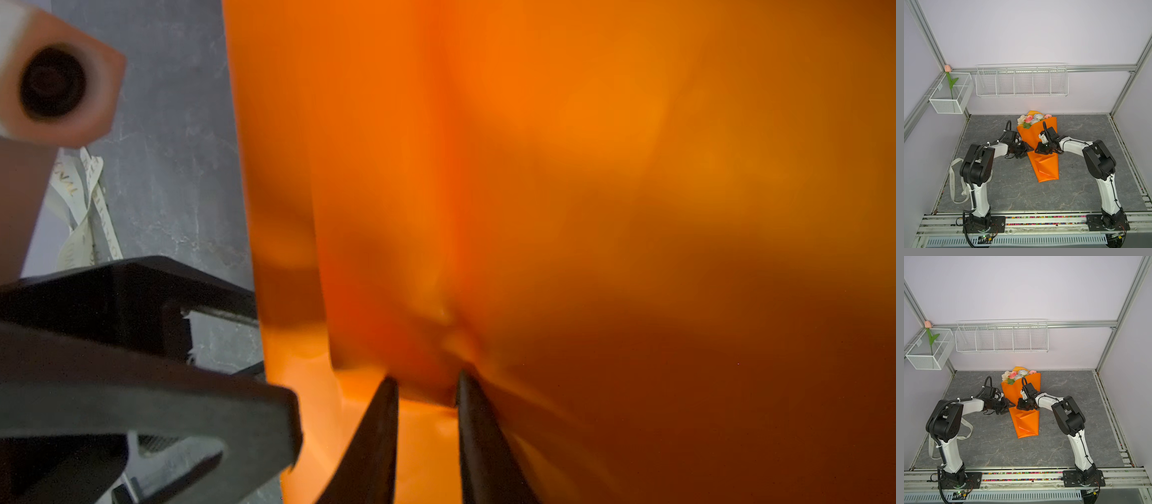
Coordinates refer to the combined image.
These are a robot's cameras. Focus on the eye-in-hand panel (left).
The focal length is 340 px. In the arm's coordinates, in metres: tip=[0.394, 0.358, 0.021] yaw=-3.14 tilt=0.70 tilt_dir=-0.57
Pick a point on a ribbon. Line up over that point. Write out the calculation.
Ribbon: pixel (82, 207)
Where the gripper would land: (430, 393)
Offset right in the picture ≈ -0.447 m
Offset up in the picture ≈ 0.020 m
Picture right, in the arm's axes = (cos(yaw), sin(yaw)) = (cos(-3.14), sin(-3.14)) = (-1.000, -0.002)
Picture up, in the arm's axes = (-sin(yaw), cos(yaw)) = (0.002, -1.000)
Move = offset right × picture right + offset up × picture up = -0.447 × (-1.000, -0.002) + 0.020 × (0.002, -1.000) = (0.447, -0.019) m
Target = tip + move = (0.394, 0.358) + (0.447, -0.019) = (0.841, 0.339) m
Distance to move = √(0.447² + (-0.019)²) = 0.447 m
Lined up already (within 0.02 m)? 0.447 ≥ 0.02, so no
